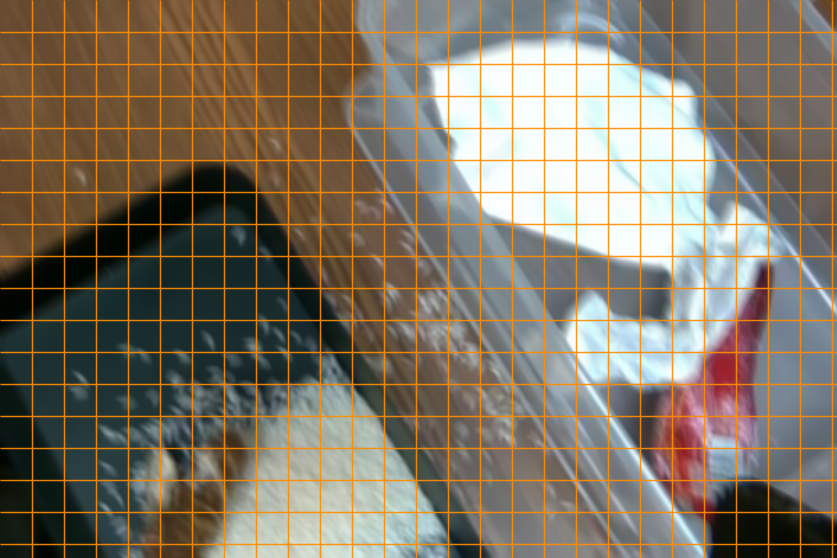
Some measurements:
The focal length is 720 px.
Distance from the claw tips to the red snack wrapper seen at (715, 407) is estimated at 31.9cm.
